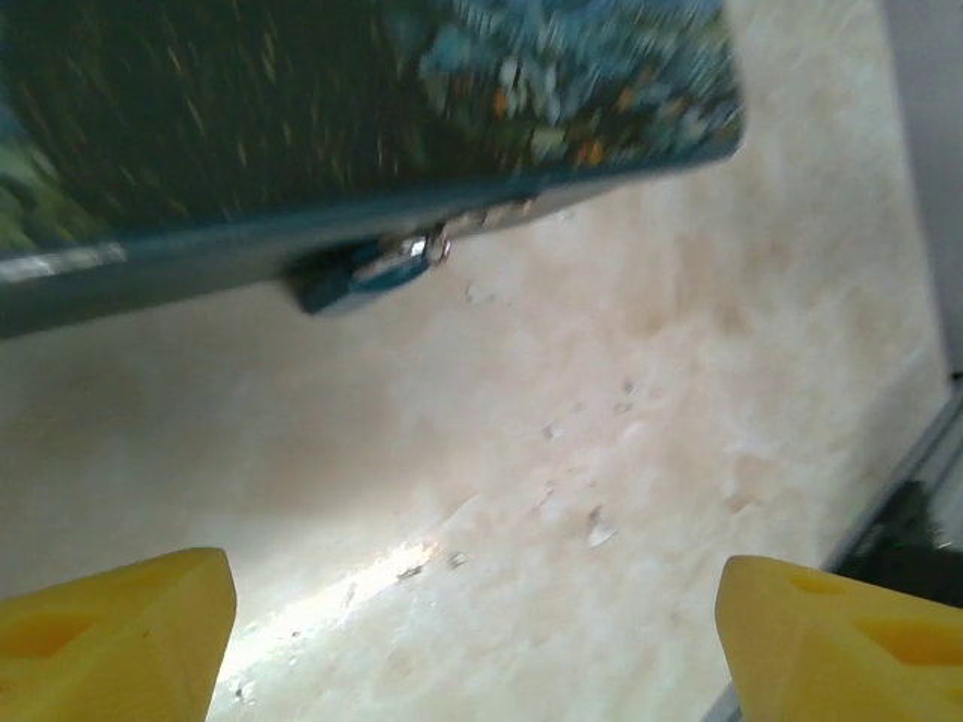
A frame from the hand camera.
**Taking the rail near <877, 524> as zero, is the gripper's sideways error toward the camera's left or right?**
Left

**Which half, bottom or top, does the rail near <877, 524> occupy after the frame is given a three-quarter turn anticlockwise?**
Bottom

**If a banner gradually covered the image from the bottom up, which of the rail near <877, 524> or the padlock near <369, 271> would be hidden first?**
The rail

